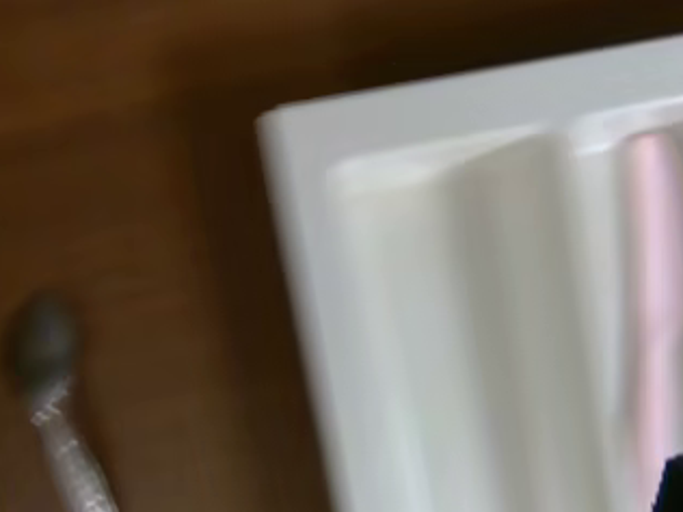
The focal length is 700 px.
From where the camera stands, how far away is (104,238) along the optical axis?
27.6 centimetres

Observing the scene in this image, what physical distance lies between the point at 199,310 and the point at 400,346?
81 mm

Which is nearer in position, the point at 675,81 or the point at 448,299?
the point at 675,81

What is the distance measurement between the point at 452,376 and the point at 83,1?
0.207 metres

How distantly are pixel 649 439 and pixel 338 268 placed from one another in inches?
6.08

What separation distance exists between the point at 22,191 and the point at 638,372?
0.839ft

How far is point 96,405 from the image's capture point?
0.281m

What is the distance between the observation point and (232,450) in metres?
0.284

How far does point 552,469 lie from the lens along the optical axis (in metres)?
0.285

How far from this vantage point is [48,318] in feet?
0.908

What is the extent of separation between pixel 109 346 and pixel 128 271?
0.032 meters

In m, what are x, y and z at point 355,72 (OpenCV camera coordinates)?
(0.005, -0.072, 0.273)

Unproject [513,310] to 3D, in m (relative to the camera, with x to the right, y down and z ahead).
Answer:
(0.068, 0.021, 0.279)

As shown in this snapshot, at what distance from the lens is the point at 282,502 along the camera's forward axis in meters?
0.286

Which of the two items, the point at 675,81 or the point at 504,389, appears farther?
the point at 504,389

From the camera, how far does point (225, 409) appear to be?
0.926 feet

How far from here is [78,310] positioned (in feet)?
0.911

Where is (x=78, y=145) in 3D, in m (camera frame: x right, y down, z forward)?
(-0.103, -0.043, 0.273)

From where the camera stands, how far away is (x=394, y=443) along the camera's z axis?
28.3cm

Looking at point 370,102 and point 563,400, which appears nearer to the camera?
point 370,102

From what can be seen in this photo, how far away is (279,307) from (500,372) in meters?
0.092
